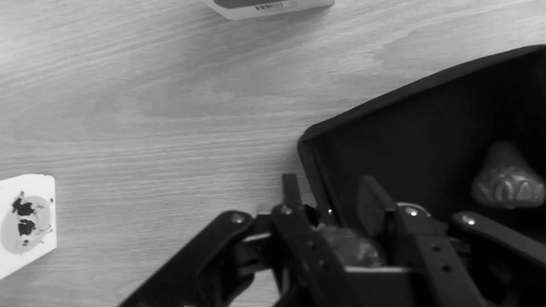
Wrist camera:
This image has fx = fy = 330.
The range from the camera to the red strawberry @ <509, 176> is 9.4 inches.
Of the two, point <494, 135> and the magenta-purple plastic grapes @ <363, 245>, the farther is point <494, 135>.
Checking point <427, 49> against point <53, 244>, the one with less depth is point <427, 49>.
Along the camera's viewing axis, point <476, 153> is 10.5 inches out.
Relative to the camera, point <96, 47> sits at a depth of 12.6 inches.
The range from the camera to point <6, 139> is 14.2 inches.
